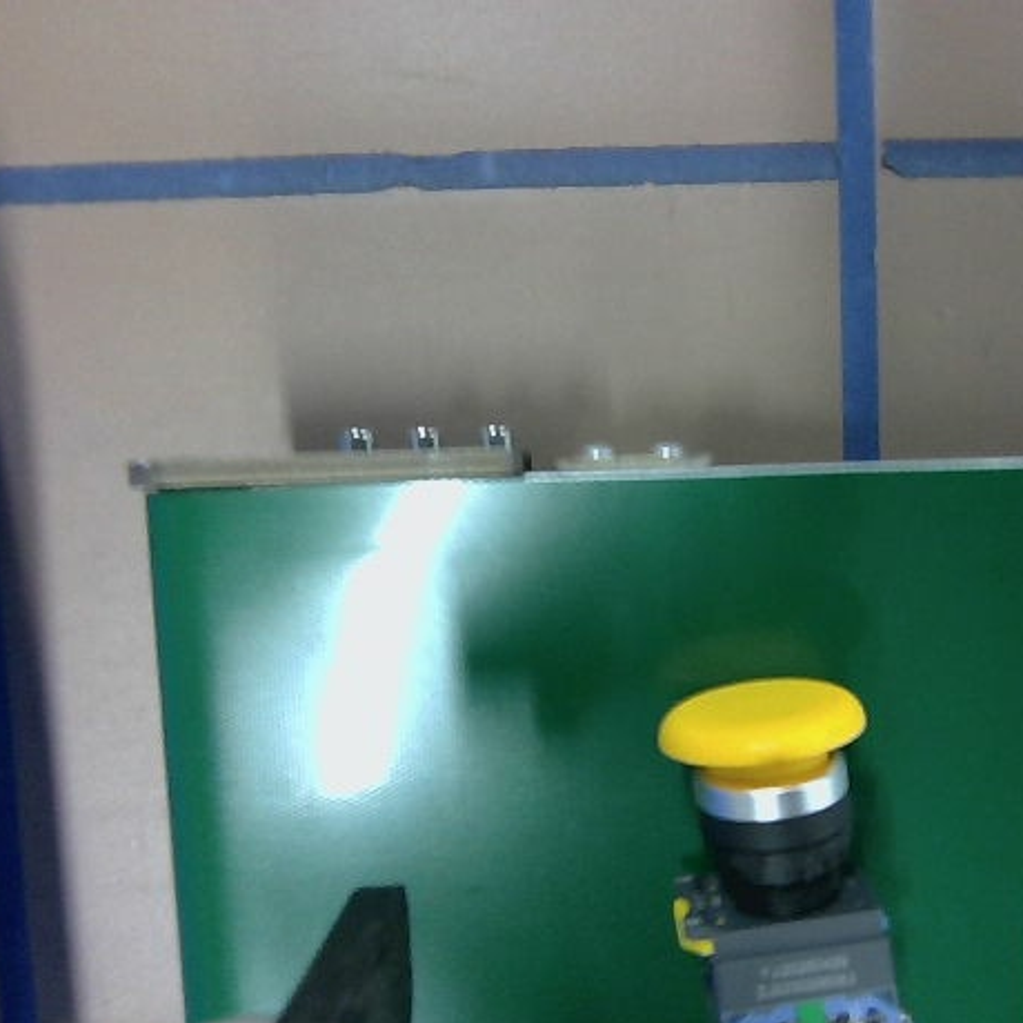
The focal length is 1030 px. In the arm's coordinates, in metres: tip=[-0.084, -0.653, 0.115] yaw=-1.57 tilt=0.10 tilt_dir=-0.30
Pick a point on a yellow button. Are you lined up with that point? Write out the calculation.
Yellow button: pixel (768, 732)
Where the gripper would land: (709, 816)
Error right in the picture ≈ 0.012 m
Error up in the picture ≈ 0.017 m
Picture right, in the arm's axes = (cos(yaw), sin(yaw)) = (cos(-1.57), sin(-1.57)) = (0.001, -1.000)
Picture up, in the arm's axes = (-sin(yaw), cos(yaw)) = (1.000, 0.001)
Move = error right × picture right + error up × picture up = 0.012 × (0.001, -1.000) + 0.017 × (1.000, 0.001) = (0.017, -0.012) m
New position = tip + move = (-0.084, -0.653) + (0.017, -0.012) = (-0.067, -0.665) m
Length of the move = √(0.017² + (-0.012)²) = 0.021 m
Lined up (within 0.02 m)? 0.021 ≥ 0.02, so no
